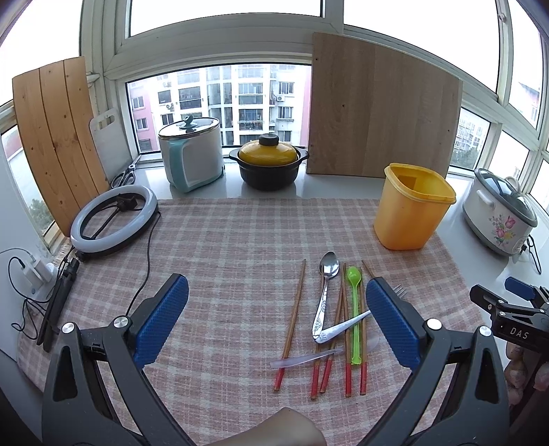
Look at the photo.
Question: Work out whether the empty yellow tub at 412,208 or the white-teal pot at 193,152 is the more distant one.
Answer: the white-teal pot

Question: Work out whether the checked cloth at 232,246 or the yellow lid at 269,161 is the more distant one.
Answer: the yellow lid

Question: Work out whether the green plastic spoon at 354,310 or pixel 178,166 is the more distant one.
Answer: pixel 178,166

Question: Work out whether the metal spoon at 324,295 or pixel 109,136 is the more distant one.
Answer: pixel 109,136

